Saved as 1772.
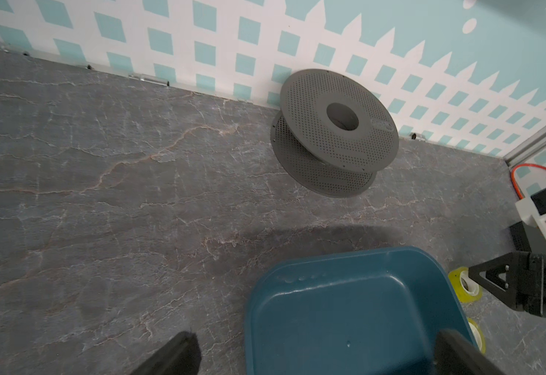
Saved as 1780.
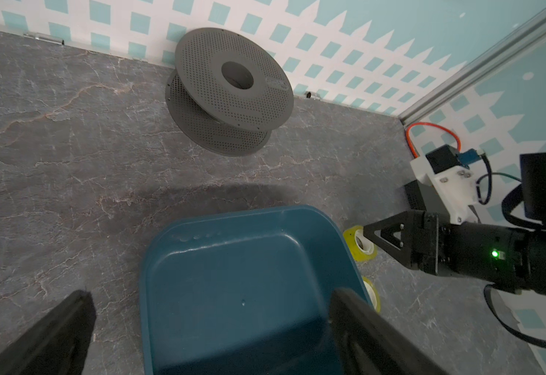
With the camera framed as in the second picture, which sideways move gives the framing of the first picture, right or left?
left

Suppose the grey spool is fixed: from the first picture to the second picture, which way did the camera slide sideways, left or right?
right

